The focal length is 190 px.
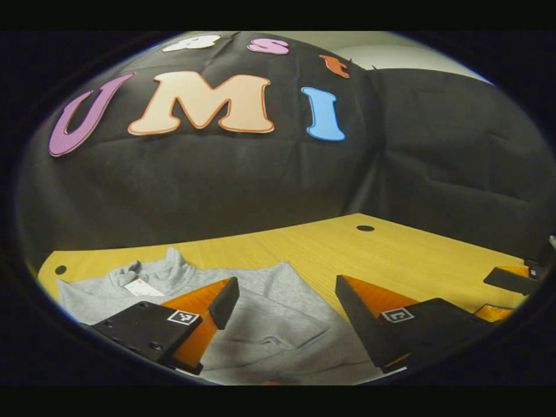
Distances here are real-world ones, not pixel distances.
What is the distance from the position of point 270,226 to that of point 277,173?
0.18 m

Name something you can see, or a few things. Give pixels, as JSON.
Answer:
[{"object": "grey sweatshirt", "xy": [265, 324]}]

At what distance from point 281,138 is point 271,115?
0.09 meters

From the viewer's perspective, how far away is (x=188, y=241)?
49.5 cm

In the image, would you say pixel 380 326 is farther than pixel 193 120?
No

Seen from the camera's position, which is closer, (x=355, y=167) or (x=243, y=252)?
(x=243, y=252)

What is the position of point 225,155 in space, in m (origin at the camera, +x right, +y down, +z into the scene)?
(-0.149, -0.170, 0.488)

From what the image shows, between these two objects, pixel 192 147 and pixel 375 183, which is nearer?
pixel 192 147

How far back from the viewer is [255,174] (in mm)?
521

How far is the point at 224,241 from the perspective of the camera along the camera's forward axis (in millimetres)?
491

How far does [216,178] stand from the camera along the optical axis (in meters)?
0.49

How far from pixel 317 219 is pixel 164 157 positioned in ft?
1.74

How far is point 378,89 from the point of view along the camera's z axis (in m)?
0.63

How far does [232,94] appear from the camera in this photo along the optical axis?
441mm

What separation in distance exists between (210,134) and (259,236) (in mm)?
359

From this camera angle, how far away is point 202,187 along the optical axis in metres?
0.48

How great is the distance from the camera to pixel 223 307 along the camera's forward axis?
0.11 m

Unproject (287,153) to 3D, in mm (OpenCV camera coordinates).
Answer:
(27, -189, 539)
